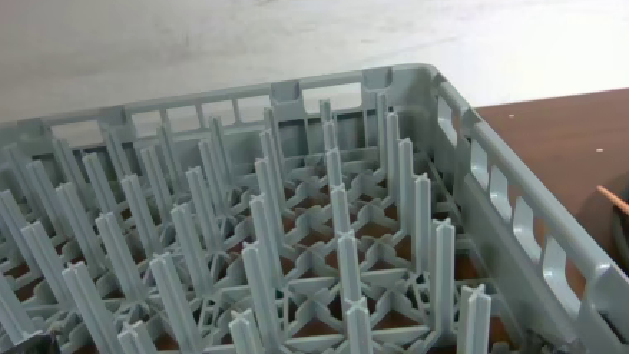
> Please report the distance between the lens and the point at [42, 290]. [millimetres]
approximately 365 mm
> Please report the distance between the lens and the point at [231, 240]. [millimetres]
approximately 399 mm
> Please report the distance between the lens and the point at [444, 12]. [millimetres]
approximately 566 mm
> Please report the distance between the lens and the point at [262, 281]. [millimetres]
approximately 271 mm
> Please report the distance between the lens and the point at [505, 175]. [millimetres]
approximately 292 mm
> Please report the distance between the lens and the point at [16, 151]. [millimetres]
approximately 504 mm
